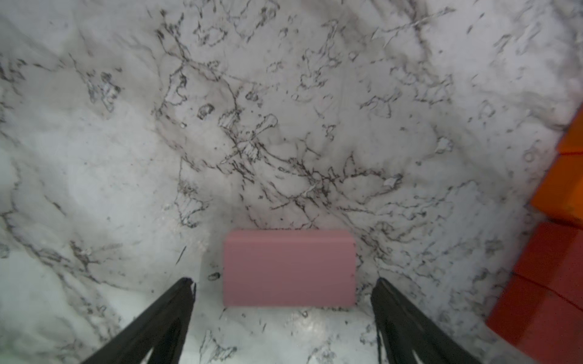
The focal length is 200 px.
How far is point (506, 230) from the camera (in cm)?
10.9
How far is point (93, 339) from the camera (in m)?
0.106
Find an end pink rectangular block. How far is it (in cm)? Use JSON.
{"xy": [284, 267], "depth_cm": 9.2}
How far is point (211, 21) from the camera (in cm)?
10.4
